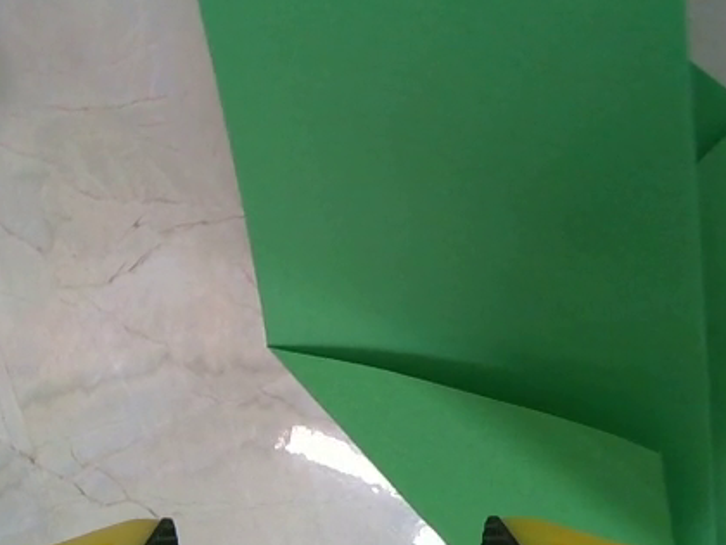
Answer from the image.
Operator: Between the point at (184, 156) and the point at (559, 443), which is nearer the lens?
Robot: the point at (559, 443)
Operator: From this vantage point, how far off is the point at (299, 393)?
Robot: ~16.4 cm
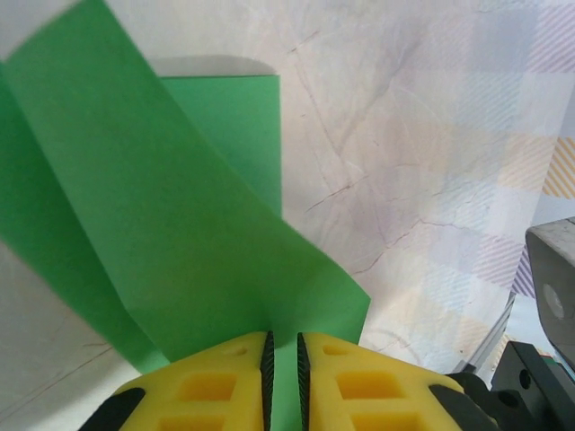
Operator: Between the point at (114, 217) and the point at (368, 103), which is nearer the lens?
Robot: the point at (114, 217)
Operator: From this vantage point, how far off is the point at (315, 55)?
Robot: ~10.8 cm
